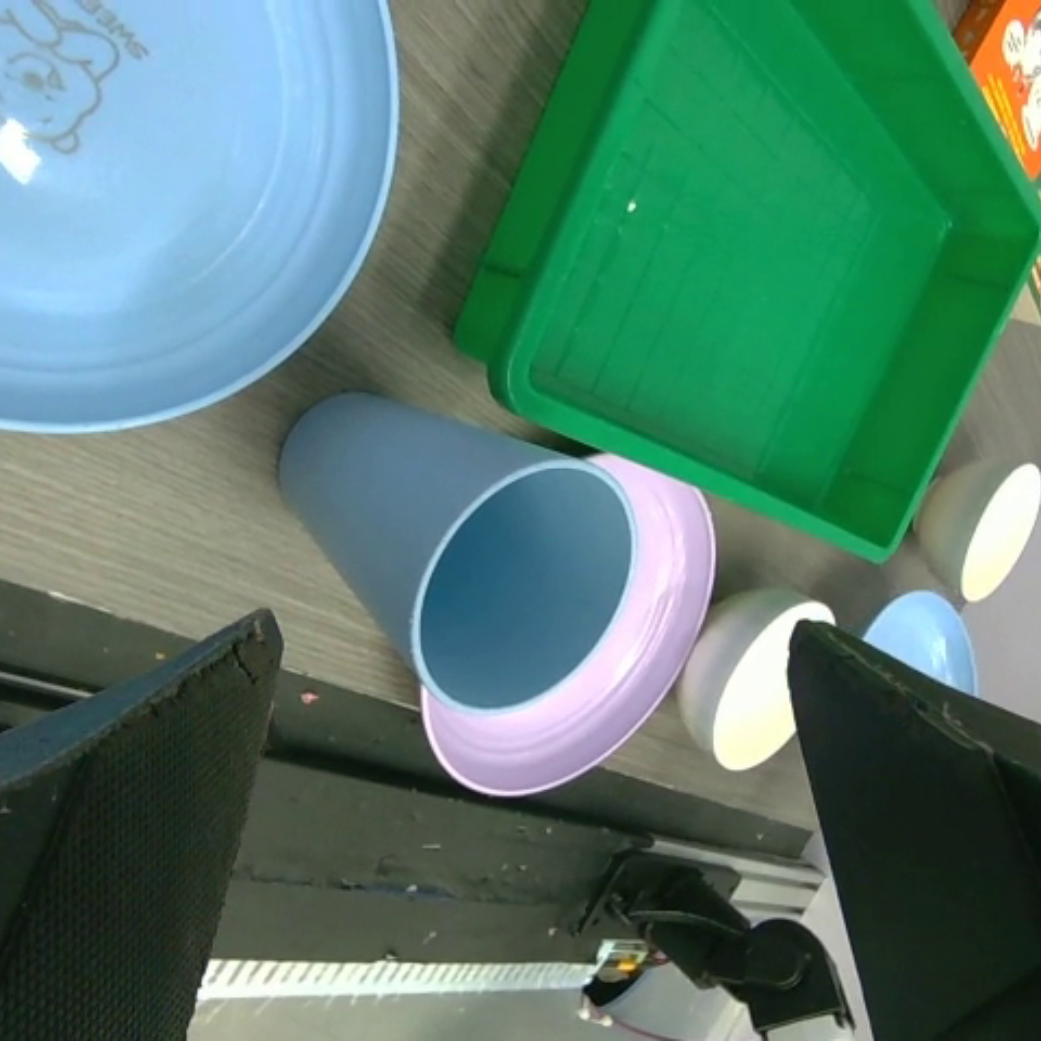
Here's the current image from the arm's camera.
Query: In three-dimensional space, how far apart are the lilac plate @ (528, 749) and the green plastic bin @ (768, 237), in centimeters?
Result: 31.2 cm
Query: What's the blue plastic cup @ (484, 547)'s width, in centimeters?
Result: 7.7 cm
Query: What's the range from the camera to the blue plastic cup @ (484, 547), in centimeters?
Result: 32.6 cm
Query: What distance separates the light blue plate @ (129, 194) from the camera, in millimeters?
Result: 265 mm
